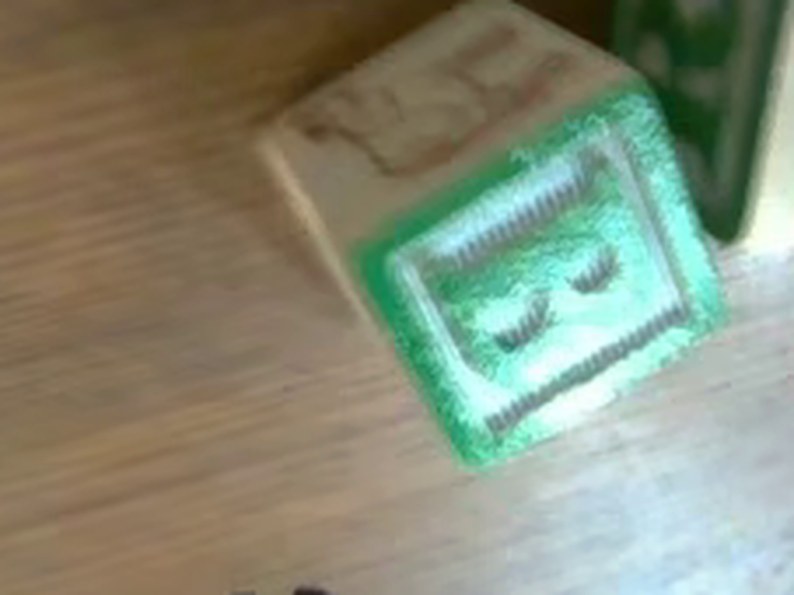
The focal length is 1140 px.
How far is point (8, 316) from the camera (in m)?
0.12
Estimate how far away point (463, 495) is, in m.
0.15
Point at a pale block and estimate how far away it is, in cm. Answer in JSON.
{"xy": [473, 162], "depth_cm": 9.8}
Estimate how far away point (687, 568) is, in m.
0.17
